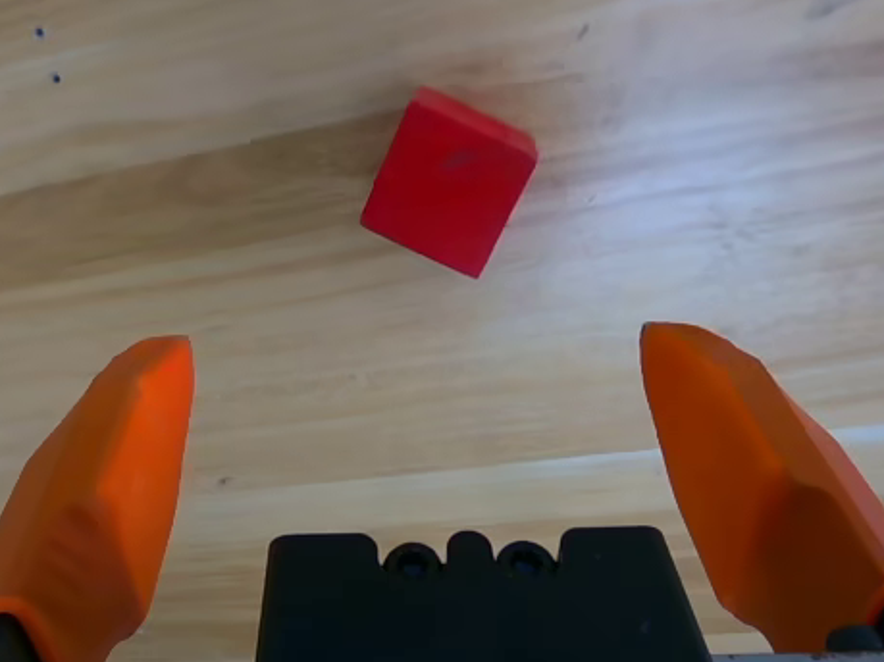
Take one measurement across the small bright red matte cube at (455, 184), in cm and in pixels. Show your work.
Physical size ≈ 3.8 cm
Opposite edges: (388, 154), (510, 210)
Size in pixels = sqrt((510 - 388)^2 + (210 - 154)^2) = 134 px
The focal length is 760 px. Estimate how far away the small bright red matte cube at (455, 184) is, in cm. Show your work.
Depth = focal length * physical size / size in pixels = 760 * 3.8 / 134 = 21.6 cm
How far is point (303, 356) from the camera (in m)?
0.29
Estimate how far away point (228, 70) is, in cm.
25.5
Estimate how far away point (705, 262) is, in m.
0.25
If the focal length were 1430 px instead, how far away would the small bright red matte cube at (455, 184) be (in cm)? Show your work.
Depth = focal length * physical size / size in pixels = 1430 * 3.8 / 134 = 40.6 cm
